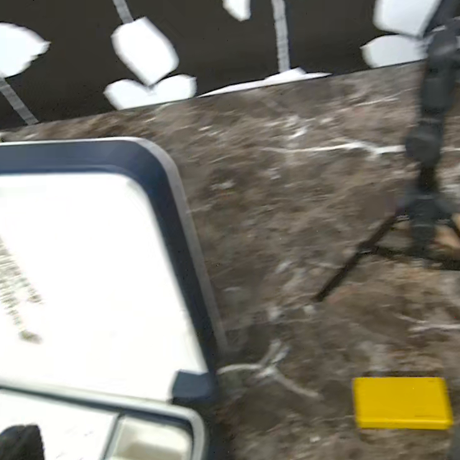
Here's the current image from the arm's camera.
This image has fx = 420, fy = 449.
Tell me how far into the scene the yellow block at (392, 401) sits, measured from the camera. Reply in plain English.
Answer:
The distance from the camera to the yellow block at (392, 401) is 29.5 centimeters.
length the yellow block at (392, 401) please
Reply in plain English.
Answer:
The overall length of the yellow block at (392, 401) works out to 6.3 centimeters.
